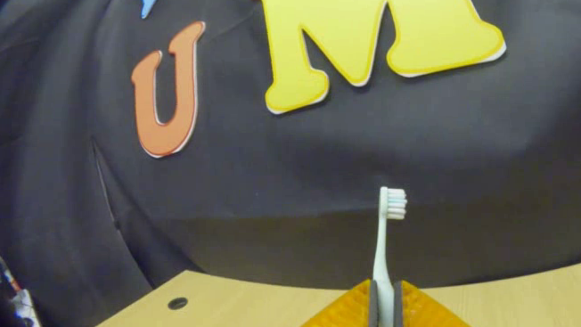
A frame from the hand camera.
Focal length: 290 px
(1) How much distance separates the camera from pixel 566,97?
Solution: 7.8 inches
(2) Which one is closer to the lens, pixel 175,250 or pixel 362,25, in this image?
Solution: Pixel 362,25
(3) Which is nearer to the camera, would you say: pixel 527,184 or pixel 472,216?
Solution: Pixel 527,184
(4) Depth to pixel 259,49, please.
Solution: 17.3 inches
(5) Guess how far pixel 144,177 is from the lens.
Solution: 27.7 inches
